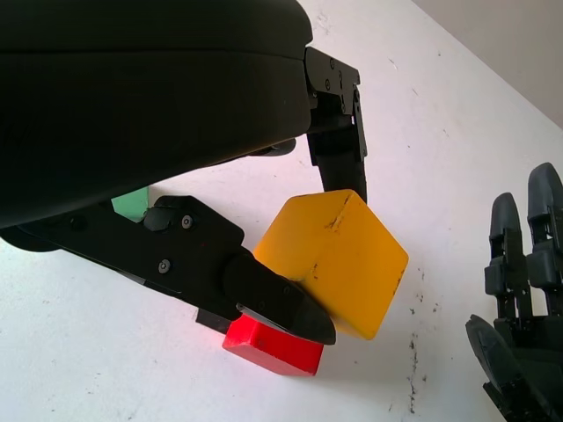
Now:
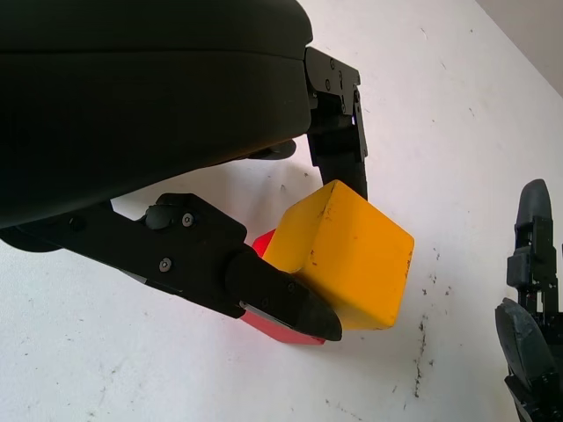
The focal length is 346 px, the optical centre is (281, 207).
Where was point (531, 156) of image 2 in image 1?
[508, 166]
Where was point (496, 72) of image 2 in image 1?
[466, 91]
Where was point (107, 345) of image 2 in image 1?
[123, 395]
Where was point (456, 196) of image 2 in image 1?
[436, 216]
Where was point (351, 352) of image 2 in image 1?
[346, 376]
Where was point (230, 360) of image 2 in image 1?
[235, 396]
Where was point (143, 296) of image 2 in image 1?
[152, 345]
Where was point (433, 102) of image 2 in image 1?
[407, 129]
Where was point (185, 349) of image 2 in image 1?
[192, 390]
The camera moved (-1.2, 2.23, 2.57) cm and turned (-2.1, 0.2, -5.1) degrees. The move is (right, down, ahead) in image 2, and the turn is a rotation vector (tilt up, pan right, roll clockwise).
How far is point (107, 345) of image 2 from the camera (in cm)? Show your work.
In image 1: (123, 395)
Lens distortion: small
Corrected for the turn = (123, 395) rotated by (2.1, -0.2, 5.1) degrees = (109, 365)
Shift in y = 365 - 345 = 20 px
Pixels from centre = 365 - 207 = 158 px
Depth = (focal length · move down - pixels from centre · move ahead) / shift = (346 · 2.23 - 158 · 2.57) / 20 = (771.58 - 406.06) / 20 = 365.52 / 20 = 18.3 cm
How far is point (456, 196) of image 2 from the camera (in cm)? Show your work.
In image 1: (436, 216)
Lens distortion: small
Corrected for the turn = (436, 216) rotated by (2.1, -0.2, 5.1) degrees = (434, 217)
Shift in x = 434 - 456 = -22 px
Pixels from centre = 434 - 281 = 153 px
Depth = (focal length · move right - pixels from centre · move ahead) / shift = (346 · (-1.2) - 153 · 2.57) / (-22) = (-415.2 - 393.21) / (-22) = -808.41 / (-22) = 36.7 cm
